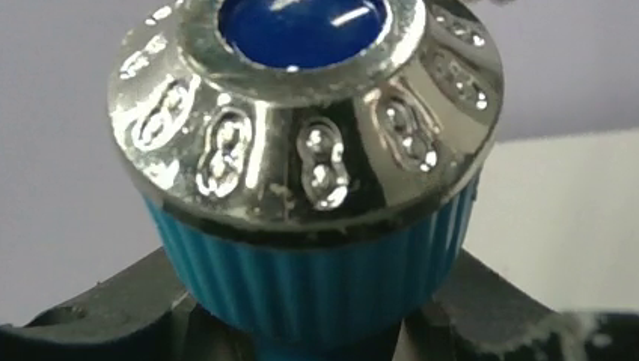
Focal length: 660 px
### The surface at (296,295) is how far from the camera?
2.6 inches

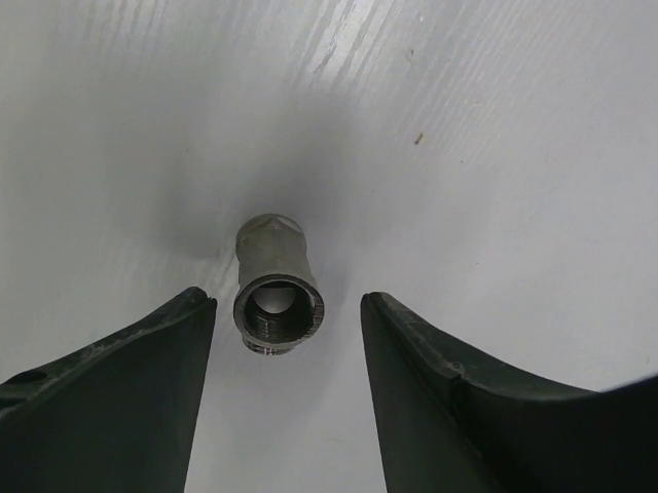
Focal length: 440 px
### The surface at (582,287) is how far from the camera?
7.6 inches

